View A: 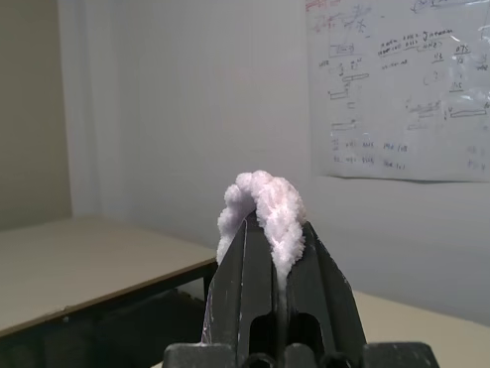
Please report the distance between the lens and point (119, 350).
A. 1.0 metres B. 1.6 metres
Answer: B
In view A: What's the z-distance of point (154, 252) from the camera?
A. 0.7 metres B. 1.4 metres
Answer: B
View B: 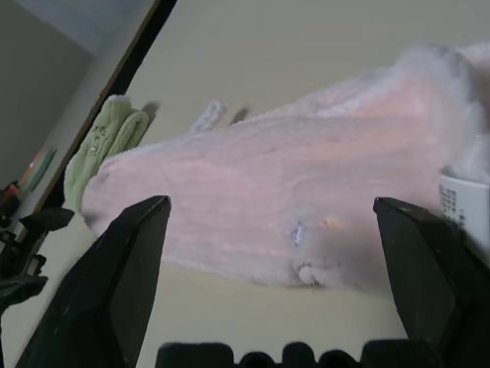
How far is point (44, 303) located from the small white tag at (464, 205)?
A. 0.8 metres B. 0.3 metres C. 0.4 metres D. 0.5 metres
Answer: D
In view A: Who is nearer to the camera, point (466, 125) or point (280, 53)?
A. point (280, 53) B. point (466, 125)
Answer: B
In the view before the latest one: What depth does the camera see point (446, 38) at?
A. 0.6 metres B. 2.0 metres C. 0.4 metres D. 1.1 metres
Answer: D
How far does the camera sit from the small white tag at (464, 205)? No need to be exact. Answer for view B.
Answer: 0.1 metres
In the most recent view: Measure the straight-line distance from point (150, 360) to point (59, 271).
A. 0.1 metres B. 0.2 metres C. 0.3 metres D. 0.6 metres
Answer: C
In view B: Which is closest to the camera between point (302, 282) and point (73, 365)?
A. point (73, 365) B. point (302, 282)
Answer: A
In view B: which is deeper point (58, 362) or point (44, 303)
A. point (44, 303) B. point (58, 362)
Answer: A
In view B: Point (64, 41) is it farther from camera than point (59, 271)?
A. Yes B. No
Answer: A
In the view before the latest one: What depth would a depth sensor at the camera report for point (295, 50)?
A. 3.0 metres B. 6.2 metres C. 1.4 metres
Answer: C
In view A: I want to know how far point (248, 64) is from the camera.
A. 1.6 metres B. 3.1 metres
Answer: A
